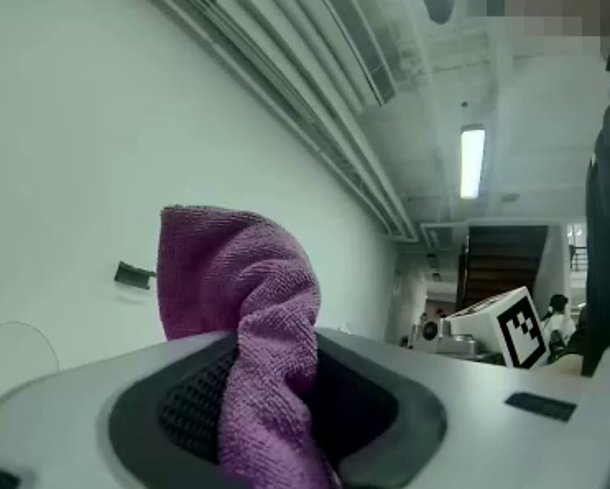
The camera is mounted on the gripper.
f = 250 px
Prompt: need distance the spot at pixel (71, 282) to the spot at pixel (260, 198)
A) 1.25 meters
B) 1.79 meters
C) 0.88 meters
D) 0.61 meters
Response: A

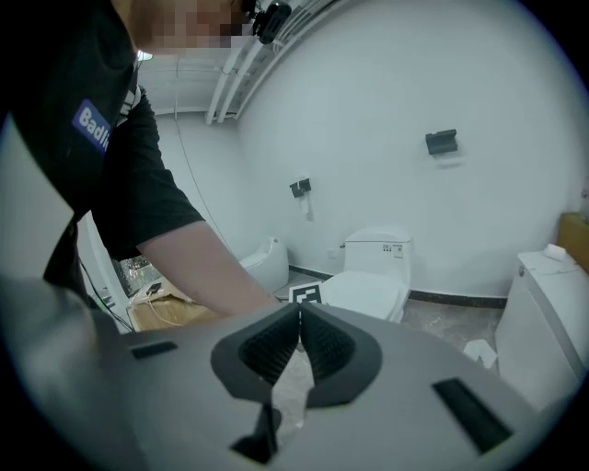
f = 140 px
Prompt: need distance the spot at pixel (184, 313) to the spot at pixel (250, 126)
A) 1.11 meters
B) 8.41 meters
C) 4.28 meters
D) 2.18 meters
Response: D

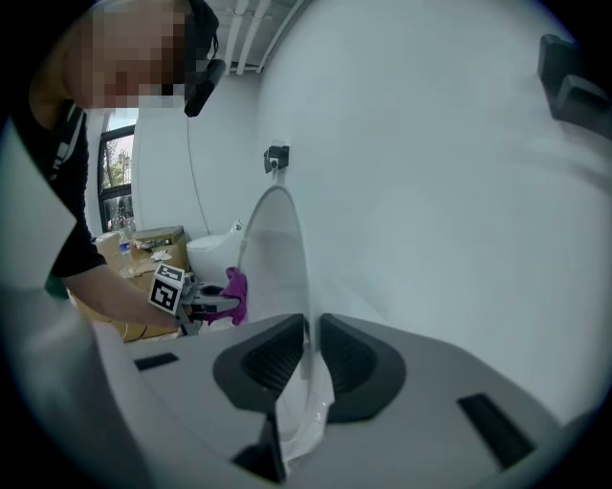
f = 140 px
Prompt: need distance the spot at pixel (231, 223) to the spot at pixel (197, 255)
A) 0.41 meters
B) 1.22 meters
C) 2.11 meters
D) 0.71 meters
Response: D

